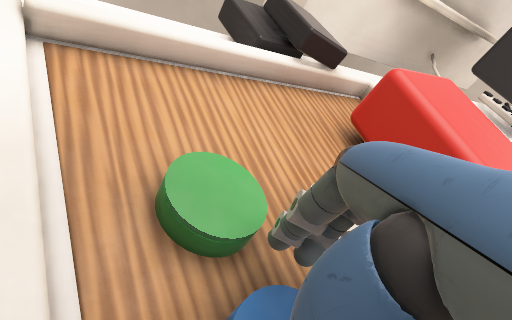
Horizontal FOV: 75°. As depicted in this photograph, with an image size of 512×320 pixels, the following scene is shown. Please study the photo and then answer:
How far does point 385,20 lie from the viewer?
1063mm

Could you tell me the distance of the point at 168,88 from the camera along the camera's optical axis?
0.481m

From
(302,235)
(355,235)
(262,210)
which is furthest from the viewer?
(262,210)

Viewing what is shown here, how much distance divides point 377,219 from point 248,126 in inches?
15.21

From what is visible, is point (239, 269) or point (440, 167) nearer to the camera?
point (440, 167)

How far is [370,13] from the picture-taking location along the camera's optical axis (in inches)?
39.84

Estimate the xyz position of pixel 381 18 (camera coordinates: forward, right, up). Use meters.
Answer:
(1.048, 0.394, 0.445)

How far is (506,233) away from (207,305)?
25.3cm

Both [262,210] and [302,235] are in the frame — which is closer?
[302,235]

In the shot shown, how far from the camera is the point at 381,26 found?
1.076 metres

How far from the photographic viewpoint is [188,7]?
1.418m

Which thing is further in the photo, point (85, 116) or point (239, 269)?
point (85, 116)

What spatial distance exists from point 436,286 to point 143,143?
34.2 centimetres

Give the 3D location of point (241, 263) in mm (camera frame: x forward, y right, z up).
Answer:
(330, -14, -102)

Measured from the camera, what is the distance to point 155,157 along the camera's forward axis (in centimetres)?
37.5

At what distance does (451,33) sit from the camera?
127.1cm

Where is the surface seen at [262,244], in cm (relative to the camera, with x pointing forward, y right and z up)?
(35.9, 0.7, -9.1)

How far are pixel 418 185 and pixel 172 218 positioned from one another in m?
0.232

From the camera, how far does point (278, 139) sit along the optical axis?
1.717 feet

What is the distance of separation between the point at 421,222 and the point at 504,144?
1.829 feet

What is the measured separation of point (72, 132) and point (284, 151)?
0.933ft

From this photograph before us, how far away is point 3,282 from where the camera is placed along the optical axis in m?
0.205

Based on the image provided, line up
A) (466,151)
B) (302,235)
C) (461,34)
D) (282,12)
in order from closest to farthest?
(302,235), (466,151), (282,12), (461,34)
